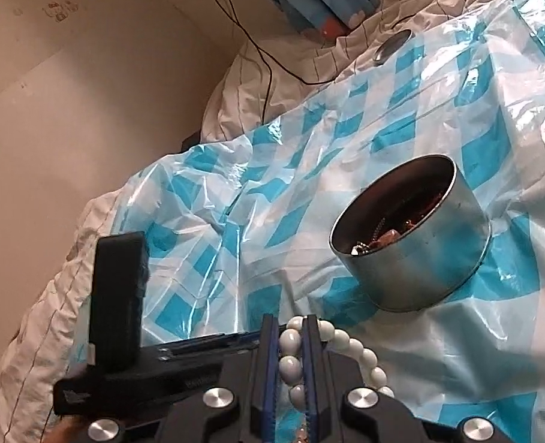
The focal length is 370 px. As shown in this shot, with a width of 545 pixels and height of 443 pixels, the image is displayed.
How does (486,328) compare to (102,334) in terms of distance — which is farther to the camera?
(102,334)

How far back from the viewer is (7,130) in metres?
0.782

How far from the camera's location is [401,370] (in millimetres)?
174

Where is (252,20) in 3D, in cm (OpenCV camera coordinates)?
(-7.0, -63.0, 103.5)

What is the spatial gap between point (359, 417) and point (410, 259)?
135mm

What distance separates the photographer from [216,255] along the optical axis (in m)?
0.565

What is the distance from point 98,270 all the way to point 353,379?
0.162 metres

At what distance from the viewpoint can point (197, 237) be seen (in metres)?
0.569

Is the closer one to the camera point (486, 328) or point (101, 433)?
point (101, 433)

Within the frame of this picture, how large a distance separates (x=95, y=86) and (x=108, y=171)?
11.38 inches

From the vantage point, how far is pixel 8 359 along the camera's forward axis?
0.422 meters

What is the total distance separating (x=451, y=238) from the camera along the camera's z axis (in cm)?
18.5

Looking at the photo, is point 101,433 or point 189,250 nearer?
point 101,433

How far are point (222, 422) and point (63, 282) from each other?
1.683 ft

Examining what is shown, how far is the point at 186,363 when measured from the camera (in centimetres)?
18.2

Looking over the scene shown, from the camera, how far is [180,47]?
1.199 metres

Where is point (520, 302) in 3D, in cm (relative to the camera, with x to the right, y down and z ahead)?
(11.5, 3.7, 14.0)
